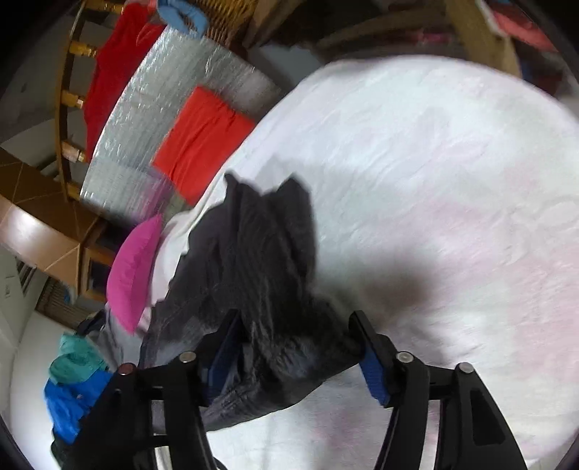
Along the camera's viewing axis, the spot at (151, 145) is 29.2 inches out.
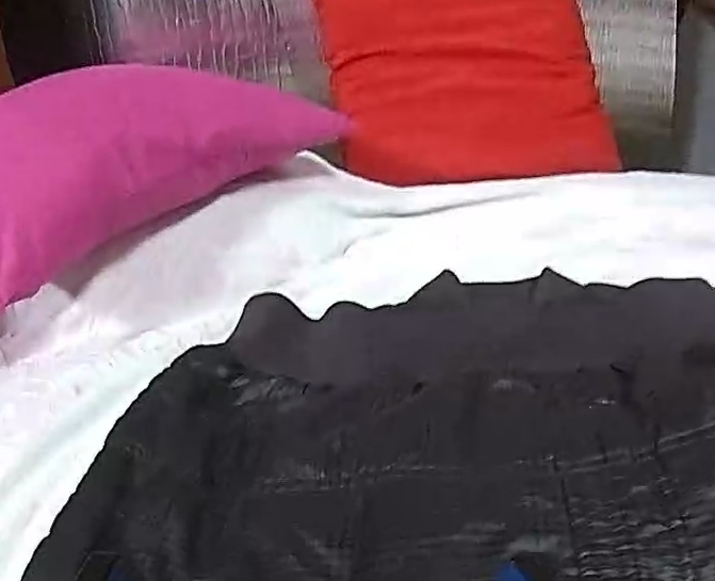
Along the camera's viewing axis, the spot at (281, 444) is 13.0 inches out.
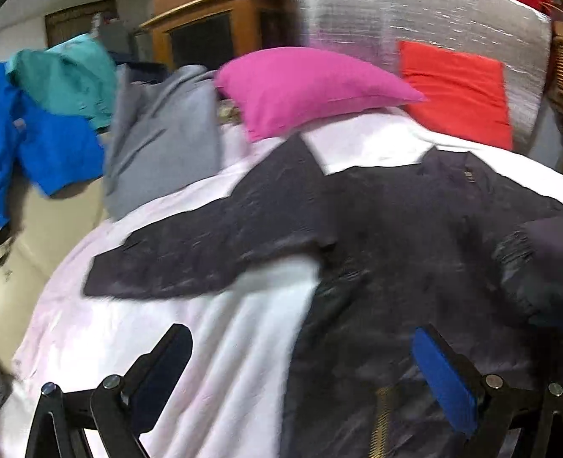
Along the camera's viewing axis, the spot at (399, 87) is 17.8 inches out.
